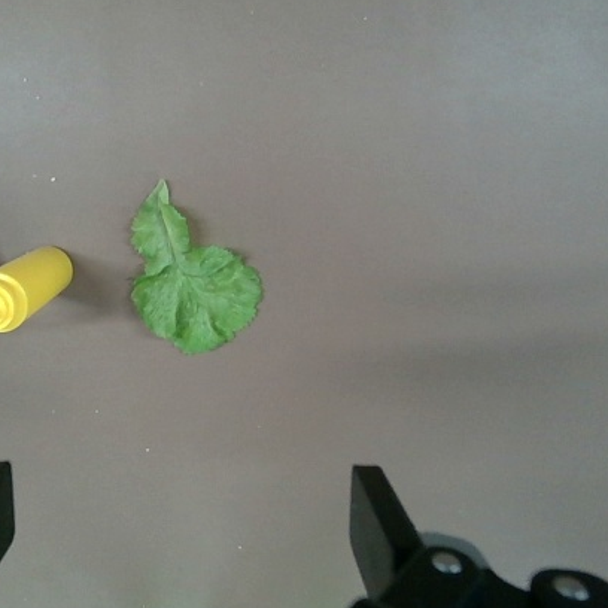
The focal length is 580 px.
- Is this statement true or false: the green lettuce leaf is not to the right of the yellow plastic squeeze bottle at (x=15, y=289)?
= false
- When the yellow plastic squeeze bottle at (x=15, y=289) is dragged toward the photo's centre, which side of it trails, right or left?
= left
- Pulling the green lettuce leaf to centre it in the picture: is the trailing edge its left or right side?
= left
